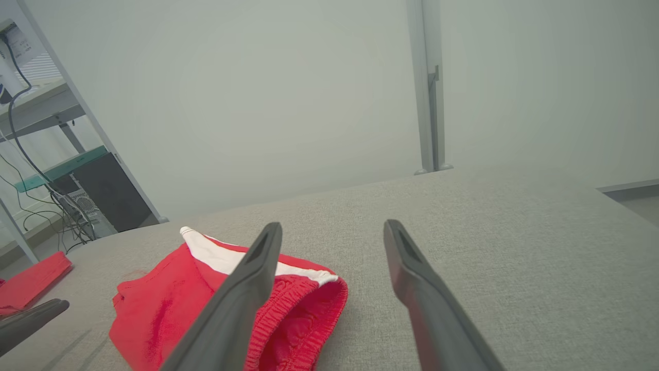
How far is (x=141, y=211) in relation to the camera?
127.3 centimetres

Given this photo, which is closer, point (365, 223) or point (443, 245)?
point (443, 245)

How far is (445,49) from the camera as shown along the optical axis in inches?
23.29

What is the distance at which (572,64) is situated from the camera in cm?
57.6

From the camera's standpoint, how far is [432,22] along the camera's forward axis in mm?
571

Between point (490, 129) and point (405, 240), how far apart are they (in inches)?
28.23

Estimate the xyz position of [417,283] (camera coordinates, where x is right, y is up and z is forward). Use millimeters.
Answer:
(28, -31, 80)

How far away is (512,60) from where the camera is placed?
58.8 cm

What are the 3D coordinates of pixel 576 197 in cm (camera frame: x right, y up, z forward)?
(30.1, -1.6, 29.9)

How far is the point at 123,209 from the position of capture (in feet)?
3.919

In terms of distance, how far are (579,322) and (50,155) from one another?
227.8 centimetres

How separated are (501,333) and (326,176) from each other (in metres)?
0.602

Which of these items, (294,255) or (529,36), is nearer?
(294,255)

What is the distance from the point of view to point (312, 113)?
67.9cm

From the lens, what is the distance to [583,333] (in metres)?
0.174

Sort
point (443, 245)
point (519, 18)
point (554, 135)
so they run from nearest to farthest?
point (443, 245)
point (519, 18)
point (554, 135)

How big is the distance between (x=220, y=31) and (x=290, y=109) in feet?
0.801

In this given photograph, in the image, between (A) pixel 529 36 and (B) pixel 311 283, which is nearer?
(B) pixel 311 283

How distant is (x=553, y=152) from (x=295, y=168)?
28.51 inches

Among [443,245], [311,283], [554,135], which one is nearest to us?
[311,283]

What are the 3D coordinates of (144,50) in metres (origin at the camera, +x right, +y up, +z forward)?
(-0.467, 0.342, 0.636)

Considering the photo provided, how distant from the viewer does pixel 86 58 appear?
65.3 cm

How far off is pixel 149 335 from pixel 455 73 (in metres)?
0.736
